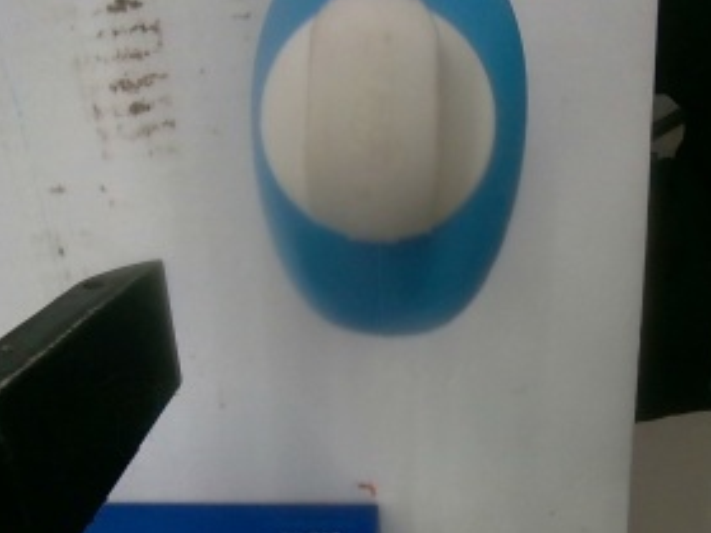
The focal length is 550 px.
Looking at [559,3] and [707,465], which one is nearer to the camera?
[559,3]

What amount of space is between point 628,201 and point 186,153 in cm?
21.4

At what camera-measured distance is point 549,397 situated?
283 millimetres

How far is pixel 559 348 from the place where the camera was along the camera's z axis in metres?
0.276

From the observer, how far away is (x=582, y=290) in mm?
267

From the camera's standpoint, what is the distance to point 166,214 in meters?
0.280

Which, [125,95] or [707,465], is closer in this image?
[125,95]

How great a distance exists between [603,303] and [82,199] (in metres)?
0.266

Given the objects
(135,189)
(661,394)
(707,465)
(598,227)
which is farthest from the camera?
(707,465)

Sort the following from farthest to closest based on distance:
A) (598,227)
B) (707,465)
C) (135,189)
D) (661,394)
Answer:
1. (707,465)
2. (661,394)
3. (135,189)
4. (598,227)

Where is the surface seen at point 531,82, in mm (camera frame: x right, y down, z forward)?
(80, -84, 245)

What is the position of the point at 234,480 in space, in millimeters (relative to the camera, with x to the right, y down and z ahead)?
(-68, 122, 317)

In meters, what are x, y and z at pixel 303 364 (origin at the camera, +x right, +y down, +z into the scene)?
(-0.027, 0.052, 0.293)

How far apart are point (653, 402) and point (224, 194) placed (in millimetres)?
357

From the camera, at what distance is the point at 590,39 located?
0.238 metres

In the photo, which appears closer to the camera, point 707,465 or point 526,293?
point 526,293

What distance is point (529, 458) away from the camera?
0.963ft

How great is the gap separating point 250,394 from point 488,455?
133 millimetres

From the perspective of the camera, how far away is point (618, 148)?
0.248m

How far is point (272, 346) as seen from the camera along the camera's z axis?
29.3 cm

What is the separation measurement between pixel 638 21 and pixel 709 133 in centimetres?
18.1

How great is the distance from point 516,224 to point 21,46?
25.0 cm

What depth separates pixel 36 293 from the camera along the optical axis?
0.299m
